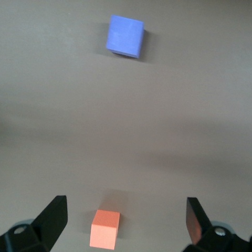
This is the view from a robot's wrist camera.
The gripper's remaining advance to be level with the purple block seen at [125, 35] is 234 millimeters.
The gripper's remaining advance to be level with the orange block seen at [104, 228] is 293 millimeters.
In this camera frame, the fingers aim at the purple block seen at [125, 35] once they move up.
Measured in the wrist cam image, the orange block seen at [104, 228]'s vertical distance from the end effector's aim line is 217 millimeters down.
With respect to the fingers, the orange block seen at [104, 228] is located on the left.
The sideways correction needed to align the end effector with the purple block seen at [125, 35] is 17 millimeters to the left.
